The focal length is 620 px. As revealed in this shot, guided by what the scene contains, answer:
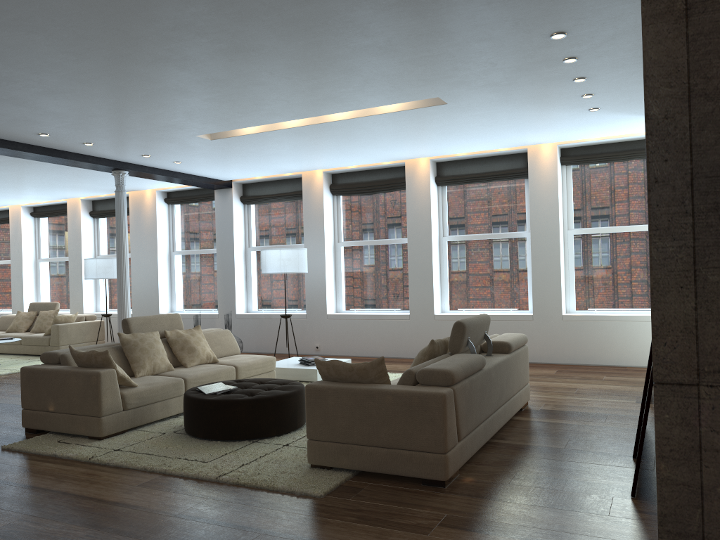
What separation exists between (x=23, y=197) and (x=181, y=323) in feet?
23.4

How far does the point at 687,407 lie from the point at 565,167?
770cm

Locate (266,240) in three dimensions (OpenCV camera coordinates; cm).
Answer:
(-167, -53, 1110)

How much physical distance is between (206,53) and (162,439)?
10.1ft

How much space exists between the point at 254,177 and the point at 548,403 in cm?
659

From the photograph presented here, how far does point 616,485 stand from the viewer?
378 centimetres

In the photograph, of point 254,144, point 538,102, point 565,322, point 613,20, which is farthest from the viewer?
point 565,322

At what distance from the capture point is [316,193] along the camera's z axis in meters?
10.2

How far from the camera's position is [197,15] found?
3952 mm

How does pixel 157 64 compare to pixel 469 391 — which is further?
pixel 157 64

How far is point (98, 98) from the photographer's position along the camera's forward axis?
5701 mm

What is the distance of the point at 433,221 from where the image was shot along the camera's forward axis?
9.41 meters

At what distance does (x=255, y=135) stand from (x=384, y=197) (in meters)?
3.18

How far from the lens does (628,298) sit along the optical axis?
27.7 feet

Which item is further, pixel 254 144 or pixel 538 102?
pixel 254 144

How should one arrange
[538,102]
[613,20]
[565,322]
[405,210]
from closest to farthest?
1. [613,20]
2. [538,102]
3. [565,322]
4. [405,210]

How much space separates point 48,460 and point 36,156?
176 inches

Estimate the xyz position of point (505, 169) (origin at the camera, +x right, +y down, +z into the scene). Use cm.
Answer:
(213, -148, 912)

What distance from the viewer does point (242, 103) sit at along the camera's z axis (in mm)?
6009

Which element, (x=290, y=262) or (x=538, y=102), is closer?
(x=538, y=102)

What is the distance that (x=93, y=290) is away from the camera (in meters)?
12.9

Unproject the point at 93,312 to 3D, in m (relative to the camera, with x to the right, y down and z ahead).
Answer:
(-5.51, 0.88, 12.87)

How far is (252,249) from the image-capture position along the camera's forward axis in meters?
11.2
